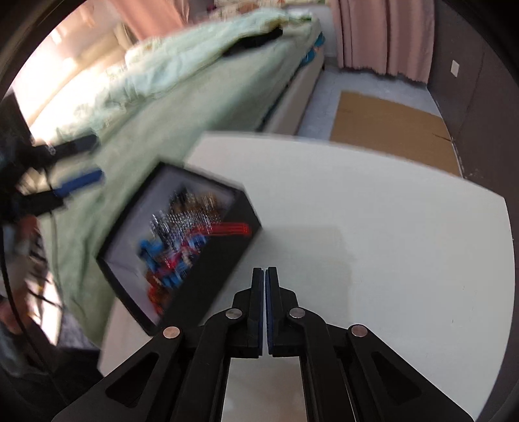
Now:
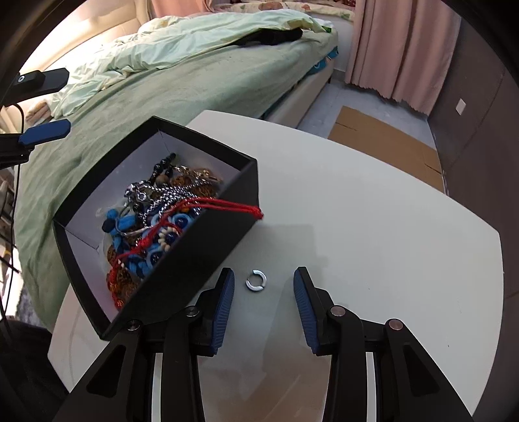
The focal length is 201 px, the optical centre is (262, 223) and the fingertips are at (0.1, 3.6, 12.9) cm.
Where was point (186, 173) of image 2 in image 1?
[196, 200]
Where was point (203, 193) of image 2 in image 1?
[213, 216]
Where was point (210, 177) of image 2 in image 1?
[215, 201]
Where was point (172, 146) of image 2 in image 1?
[180, 180]
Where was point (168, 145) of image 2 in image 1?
[178, 180]
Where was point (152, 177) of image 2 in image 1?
[169, 208]
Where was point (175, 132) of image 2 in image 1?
[179, 172]
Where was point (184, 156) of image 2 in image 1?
[192, 186]
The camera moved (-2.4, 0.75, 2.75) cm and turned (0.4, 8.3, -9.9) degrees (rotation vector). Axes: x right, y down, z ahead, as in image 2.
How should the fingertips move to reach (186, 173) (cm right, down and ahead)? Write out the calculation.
In image 1: (196, 200)
Lens distortion: too large to triangulate
Estimated depth ≈ 14.6 cm
Right of the camera ≈ -6.0 cm
Down from the camera ≈ -3.9 cm
Offset = (right, down, depth) - fingertips = (-6.0, -3.9, 14.6) - (0.1, 3.6, 12.9) = (-6.1, -7.5, 1.7) cm
Would the fingertips close on that exact spot? no
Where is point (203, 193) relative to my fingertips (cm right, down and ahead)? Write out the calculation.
In image 1: (213, 216)
Lens distortion: small
With the camera's turn undone = (213, 216) rotated by (-0.4, -8.3, 9.9) degrees = (183, 206)
Parallax in x = 183 - 203 = -20 px
Pixels from centre = 183 - 262 = -79 px
Depth = (focal length * move right - pixels from centre * move ahead) / parallax = (201 * (-2.4) - (-79) * 2.75) / (-20) = (-482.4 - (-217.25)) / (-20) = -265.15 / (-20) = 13.3 cm
Right of the camera = (x - centre x) * depth / focal length = (203 - 262) * 13.3 / 201 = -3.9 cm
Down from the camera = (y - centre y) * depth / focal length = (193 - 223) * 13.3 / 201 = -2.0 cm
Offset = (right, down, depth) - fingertips = (-3.9, -2.0, 13.3) - (0.1, 3.6, 12.9) = (-4.0, -5.6, 0.4) cm
Would the fingertips close on that exact spot? no
